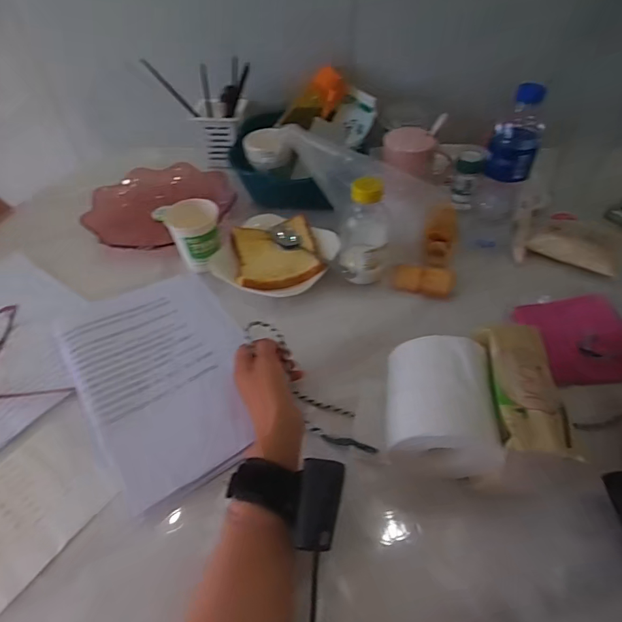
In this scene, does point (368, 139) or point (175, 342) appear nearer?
point (175, 342)

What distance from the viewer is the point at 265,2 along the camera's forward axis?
0.693 m

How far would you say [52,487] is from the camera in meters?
0.427

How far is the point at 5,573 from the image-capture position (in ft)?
1.240

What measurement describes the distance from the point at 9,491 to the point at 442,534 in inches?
16.48

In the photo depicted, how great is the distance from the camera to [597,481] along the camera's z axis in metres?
0.384

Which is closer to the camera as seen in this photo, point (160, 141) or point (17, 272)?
point (17, 272)

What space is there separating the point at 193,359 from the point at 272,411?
177mm

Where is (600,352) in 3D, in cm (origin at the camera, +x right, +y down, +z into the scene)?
(32.6, 4.7, 48.7)

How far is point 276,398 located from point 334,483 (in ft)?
0.301

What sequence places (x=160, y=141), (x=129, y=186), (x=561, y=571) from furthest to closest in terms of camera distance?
1. (x=160, y=141)
2. (x=129, y=186)
3. (x=561, y=571)

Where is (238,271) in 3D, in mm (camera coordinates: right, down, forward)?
(-102, -55, 604)

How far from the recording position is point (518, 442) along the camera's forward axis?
34.9 cm

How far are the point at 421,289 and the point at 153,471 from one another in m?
0.404

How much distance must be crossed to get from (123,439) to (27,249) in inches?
15.84

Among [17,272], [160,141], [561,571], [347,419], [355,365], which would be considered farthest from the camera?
[160,141]

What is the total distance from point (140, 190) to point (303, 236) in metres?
0.312

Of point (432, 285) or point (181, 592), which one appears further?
point (432, 285)

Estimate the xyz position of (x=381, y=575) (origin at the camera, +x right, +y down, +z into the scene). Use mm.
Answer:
(62, 231, 378)

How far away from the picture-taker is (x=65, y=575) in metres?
0.378

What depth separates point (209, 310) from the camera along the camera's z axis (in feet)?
1.925

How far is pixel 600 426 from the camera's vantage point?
1.461 feet

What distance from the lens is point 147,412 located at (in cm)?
47.8
